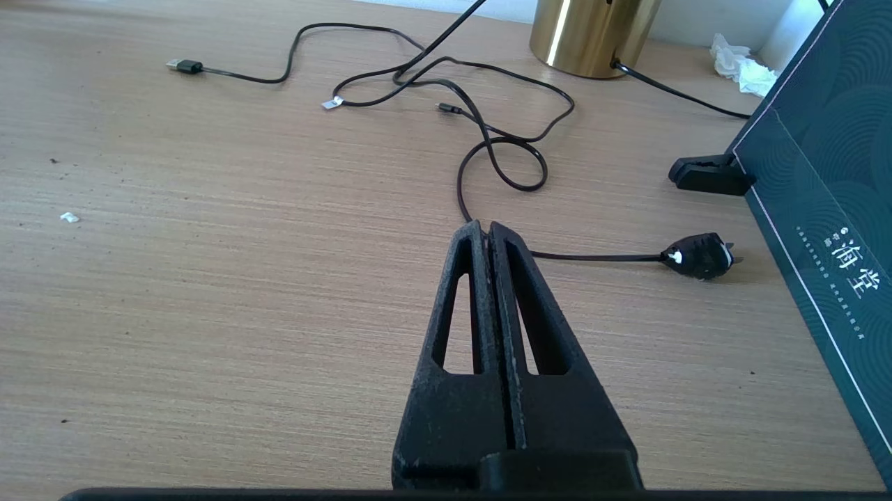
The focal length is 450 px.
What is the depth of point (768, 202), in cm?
34.4
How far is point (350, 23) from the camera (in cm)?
49.9
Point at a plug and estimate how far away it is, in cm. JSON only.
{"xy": [698, 256], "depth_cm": 29.9}
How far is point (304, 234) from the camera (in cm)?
30.3
